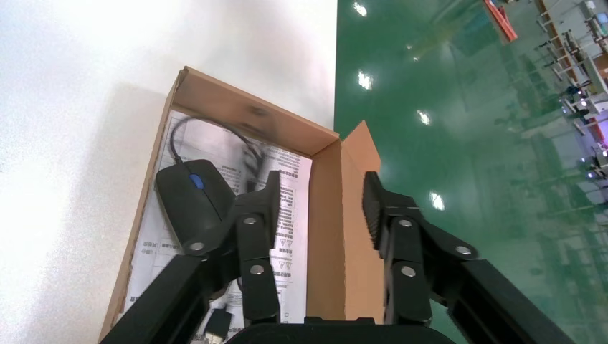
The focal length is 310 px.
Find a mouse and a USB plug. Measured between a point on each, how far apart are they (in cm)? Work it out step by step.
Mouse: at (194, 207), depth ≈ 24.8 cm
USB plug: at (215, 326), depth ≈ 24.9 cm
Gap in the image plane ≈ 9.7 cm
Depth gap = 24.9 - 24.8 = 0.1 cm
Distance = sqrt(gap in the image plane^2 + depth gap^2) = sqrt(9.7^2 + 0.1^2) = 9.7 cm
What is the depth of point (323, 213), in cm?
31.5
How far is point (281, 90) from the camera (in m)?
0.379
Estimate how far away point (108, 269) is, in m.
0.231
